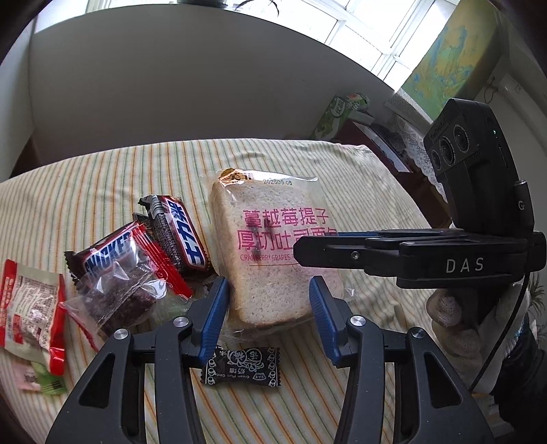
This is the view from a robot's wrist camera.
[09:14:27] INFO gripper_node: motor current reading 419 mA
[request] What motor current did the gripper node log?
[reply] 419 mA
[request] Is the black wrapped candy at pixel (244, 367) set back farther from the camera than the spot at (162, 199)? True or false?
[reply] false
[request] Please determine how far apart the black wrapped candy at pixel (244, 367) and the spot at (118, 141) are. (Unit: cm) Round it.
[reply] 69
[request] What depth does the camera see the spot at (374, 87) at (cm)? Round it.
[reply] 74
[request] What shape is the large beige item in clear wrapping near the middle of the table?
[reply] It is a roughly rectangular block with rounded edges.
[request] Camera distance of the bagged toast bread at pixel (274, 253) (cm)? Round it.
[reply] 12
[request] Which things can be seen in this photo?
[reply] Striped cloth, wrapped beige block, several small wrapped snacks, black gripper device, gloved hand, grey seat back, window
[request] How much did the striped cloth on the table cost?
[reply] The photo can't show what the cloth cost, so I can't tell.
